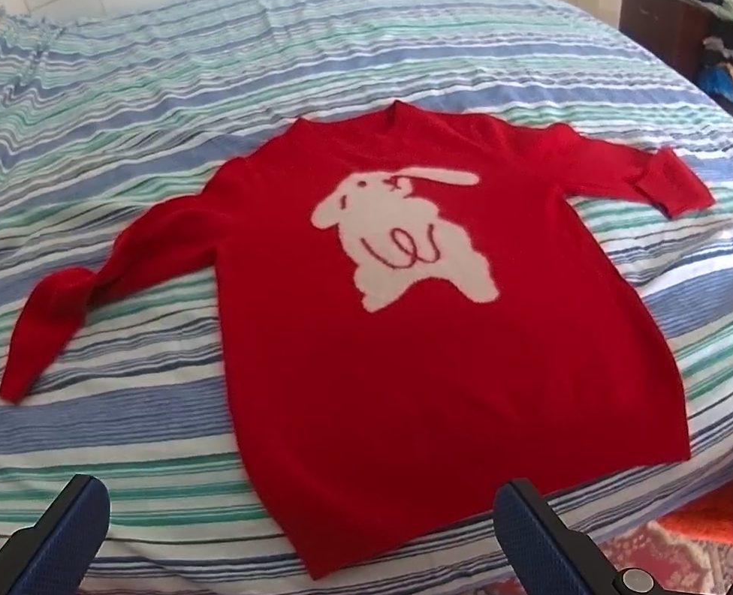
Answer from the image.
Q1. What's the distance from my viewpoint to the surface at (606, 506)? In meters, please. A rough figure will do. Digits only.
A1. 0.27

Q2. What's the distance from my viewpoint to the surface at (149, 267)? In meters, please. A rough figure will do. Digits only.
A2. 0.43

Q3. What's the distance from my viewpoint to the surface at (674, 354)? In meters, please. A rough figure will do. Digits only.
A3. 0.33

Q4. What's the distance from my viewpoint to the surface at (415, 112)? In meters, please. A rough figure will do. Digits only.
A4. 0.57

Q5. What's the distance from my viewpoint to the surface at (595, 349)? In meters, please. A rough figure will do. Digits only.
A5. 0.33

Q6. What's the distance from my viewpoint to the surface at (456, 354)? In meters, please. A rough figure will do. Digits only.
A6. 0.34

